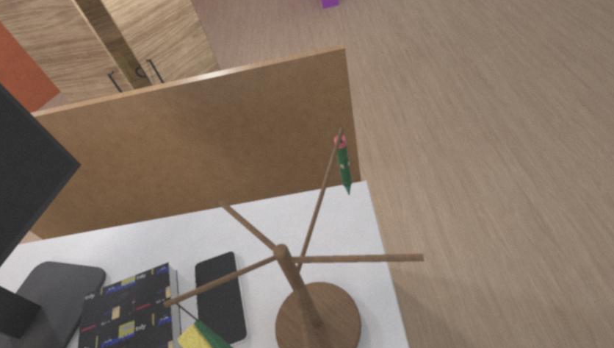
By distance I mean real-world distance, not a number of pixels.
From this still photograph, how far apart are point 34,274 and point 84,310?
0.19 metres

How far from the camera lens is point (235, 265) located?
1.958 feet

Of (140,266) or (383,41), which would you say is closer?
(140,266)

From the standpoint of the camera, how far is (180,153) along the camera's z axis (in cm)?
91.2

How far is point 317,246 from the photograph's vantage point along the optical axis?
60.0 cm

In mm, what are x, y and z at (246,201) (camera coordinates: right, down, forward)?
(-186, 84, 1079)

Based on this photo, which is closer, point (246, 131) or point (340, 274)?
point (340, 274)

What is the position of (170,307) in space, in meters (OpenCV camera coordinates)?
(-0.211, 0.207, 0.542)

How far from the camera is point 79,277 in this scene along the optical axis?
25.20 inches

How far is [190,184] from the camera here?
1003mm

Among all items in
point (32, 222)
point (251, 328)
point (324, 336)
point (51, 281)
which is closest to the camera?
point (324, 336)

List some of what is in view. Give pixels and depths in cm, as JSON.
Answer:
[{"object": "phone", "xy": [222, 299], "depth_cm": 56.1}, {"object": "marker", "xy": [344, 165], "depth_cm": 46.7}]

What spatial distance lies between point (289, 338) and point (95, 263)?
1.373 ft

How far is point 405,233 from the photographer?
5.052 feet

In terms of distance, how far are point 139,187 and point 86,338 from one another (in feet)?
1.73

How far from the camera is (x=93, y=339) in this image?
533mm

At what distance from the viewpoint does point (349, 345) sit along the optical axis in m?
0.47

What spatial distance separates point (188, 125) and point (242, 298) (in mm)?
465
